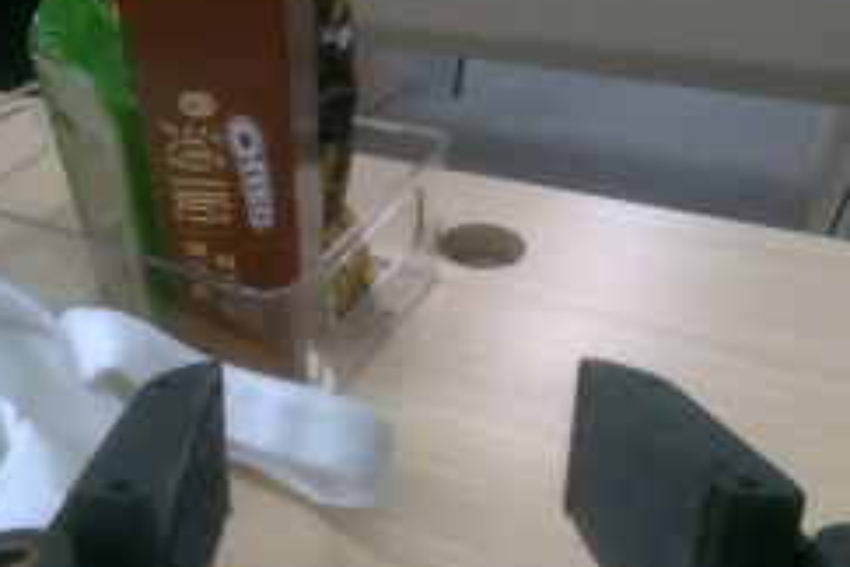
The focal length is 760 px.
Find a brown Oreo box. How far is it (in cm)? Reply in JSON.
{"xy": [215, 1], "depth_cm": 22.8}
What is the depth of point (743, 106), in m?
2.06
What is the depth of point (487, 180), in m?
0.49
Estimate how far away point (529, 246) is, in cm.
43.0
